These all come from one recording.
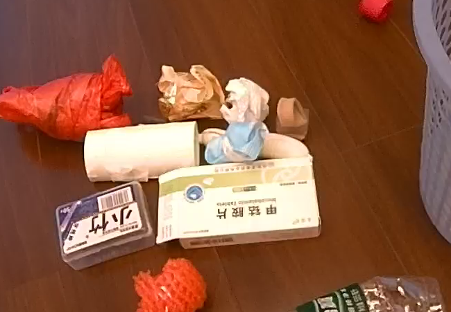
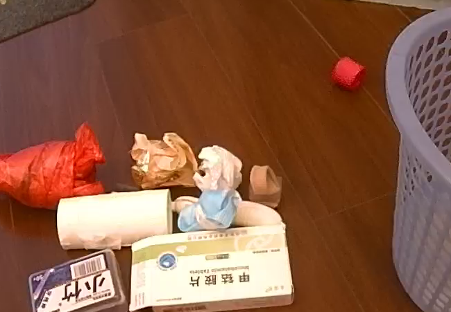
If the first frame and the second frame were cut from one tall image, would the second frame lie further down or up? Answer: up
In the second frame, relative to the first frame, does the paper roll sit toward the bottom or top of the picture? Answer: bottom
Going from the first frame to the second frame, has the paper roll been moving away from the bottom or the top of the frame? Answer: the top
